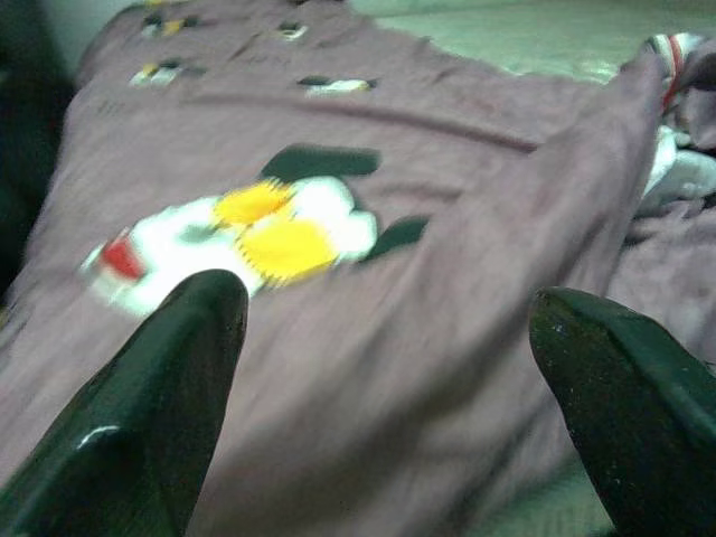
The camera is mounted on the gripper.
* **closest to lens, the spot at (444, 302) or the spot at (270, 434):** spot at (270, 434)
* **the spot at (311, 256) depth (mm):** 294
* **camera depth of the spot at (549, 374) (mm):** 95
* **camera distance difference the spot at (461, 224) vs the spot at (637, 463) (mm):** 162
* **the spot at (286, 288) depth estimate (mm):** 241
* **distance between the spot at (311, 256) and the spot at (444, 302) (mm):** 121
